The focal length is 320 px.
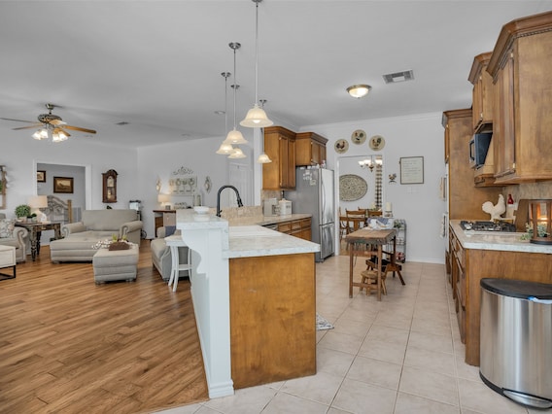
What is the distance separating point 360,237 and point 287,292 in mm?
1884

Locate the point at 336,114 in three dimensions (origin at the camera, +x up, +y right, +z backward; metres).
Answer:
(1.59, 1.04, -5.53)

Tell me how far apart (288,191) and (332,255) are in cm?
152

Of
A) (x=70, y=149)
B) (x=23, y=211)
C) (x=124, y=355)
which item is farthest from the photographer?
(x=70, y=149)

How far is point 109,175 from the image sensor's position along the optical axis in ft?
27.9

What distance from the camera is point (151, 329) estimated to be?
2926 mm

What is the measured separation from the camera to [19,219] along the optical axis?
249 inches

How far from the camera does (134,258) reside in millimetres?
4547

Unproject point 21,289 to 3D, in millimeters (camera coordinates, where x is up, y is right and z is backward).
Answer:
(-1088, -3366, -4238)

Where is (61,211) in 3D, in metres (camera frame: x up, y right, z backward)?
(-0.12, -5.98, -8.95)

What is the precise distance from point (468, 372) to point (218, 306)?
1730mm

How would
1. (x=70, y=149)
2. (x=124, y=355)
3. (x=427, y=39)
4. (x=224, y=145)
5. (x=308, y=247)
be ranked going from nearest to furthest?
(x=308, y=247) < (x=124, y=355) < (x=427, y=39) < (x=224, y=145) < (x=70, y=149)

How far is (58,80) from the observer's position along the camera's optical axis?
12.5ft

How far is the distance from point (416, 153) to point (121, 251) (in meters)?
5.03

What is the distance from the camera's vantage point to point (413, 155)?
568 centimetres

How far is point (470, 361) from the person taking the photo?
2268 millimetres

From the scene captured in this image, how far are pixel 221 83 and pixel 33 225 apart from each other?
480cm

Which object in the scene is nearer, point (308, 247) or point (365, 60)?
point (308, 247)

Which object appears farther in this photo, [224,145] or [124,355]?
[224,145]

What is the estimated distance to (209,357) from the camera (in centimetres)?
201

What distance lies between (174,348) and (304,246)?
1425mm

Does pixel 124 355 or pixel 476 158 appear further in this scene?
pixel 476 158

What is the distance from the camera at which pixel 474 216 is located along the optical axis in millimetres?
4289
